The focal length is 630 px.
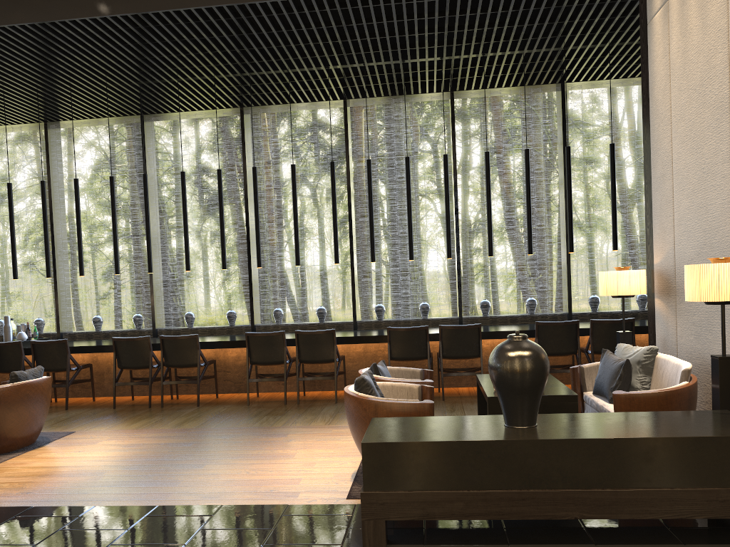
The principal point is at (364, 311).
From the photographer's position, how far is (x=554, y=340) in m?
6.84

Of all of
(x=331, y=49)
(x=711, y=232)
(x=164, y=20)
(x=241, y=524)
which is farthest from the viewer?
(x=331, y=49)

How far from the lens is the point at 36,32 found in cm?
635

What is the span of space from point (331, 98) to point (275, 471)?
19.7 ft

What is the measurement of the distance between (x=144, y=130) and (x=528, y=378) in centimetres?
790

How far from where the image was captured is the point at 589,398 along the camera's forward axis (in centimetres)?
490

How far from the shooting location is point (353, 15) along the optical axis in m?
6.24

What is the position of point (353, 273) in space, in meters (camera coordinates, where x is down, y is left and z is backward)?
(-0.54, 0.17, -9.00)

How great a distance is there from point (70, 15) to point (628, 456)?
6.10 m

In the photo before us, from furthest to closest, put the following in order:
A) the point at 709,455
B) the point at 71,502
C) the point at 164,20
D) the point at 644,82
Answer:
the point at 164,20, the point at 644,82, the point at 71,502, the point at 709,455

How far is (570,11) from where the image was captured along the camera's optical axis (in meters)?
6.29

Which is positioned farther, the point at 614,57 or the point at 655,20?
the point at 614,57

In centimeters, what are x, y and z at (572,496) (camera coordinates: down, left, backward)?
(87, -97, -295)

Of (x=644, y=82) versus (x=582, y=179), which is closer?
(x=644, y=82)

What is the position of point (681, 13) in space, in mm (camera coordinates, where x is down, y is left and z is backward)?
(-2176, -2314, -4609)

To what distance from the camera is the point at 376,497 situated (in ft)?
9.98

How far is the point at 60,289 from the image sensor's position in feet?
31.3

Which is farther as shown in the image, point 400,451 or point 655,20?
point 655,20

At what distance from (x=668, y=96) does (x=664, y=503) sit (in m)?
3.41

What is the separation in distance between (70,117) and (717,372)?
9124 mm

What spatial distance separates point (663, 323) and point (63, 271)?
824 centimetres

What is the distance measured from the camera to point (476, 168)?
882cm
